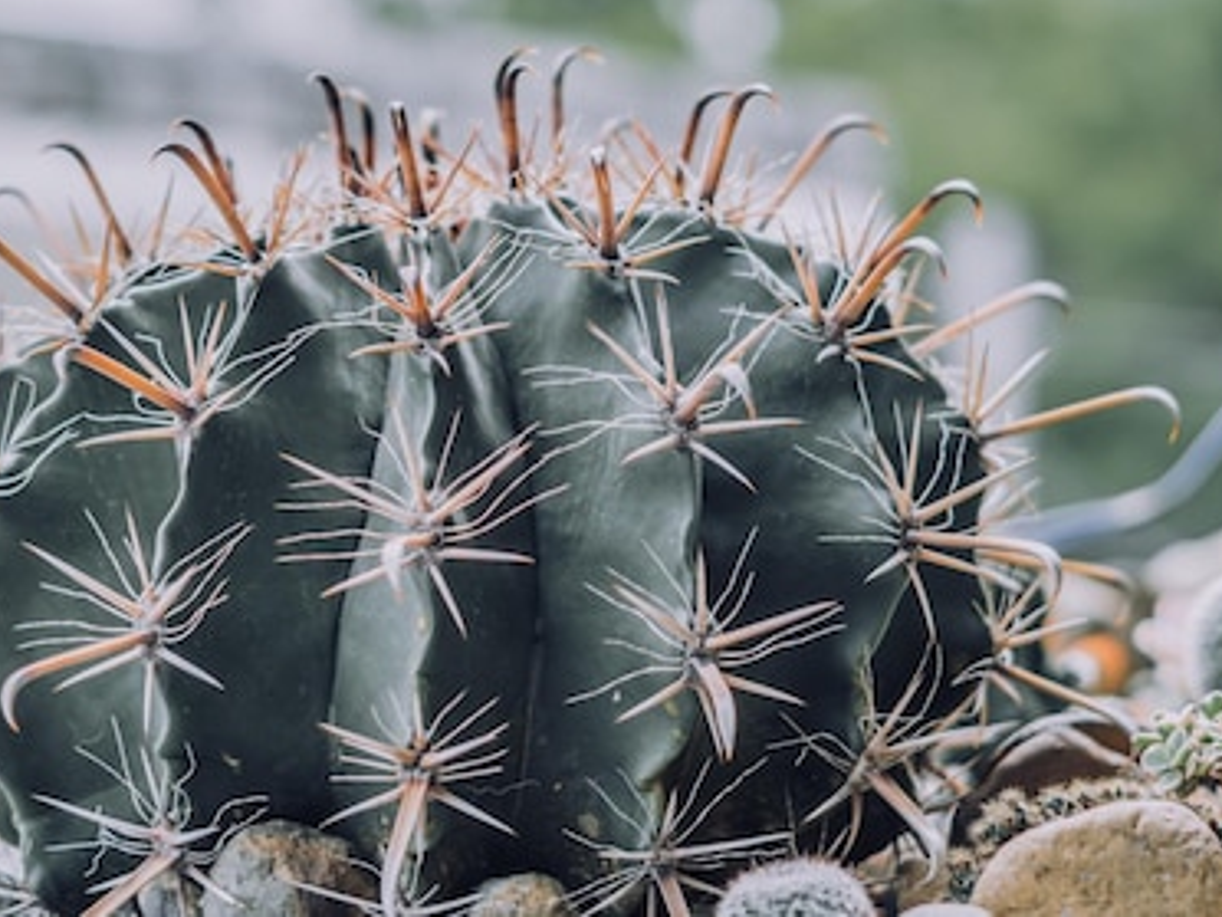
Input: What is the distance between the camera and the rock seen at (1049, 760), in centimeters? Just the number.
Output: 78.3
